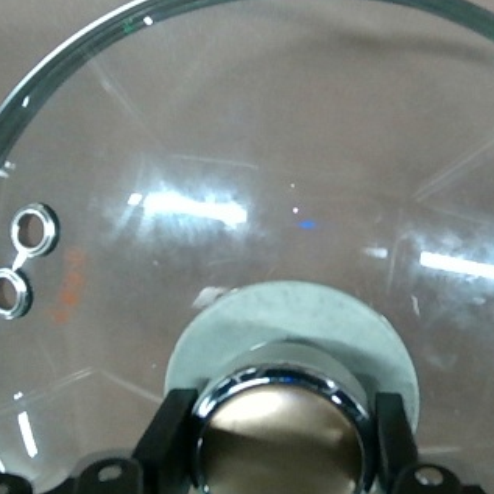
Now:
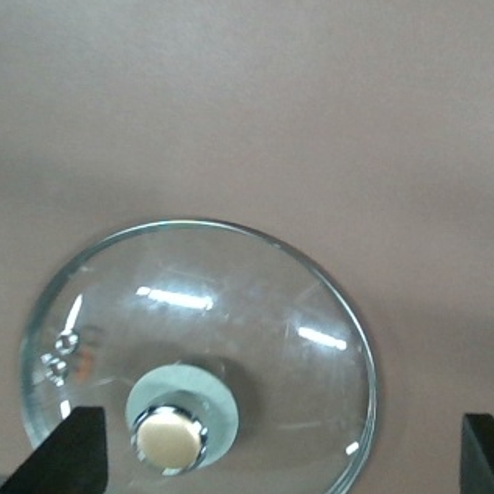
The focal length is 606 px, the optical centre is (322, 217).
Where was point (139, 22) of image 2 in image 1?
out of view
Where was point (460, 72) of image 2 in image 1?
out of view
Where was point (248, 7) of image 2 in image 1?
out of view
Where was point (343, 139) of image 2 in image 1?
out of view
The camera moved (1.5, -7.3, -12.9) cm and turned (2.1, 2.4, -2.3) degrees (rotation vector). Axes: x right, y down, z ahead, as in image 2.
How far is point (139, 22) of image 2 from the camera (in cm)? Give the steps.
In image 1: out of view, so can't triangulate
Estimated depth ≈ 36.4 cm
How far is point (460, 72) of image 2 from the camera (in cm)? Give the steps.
In image 1: out of view, so can't triangulate
Estimated depth ≈ 36.1 cm
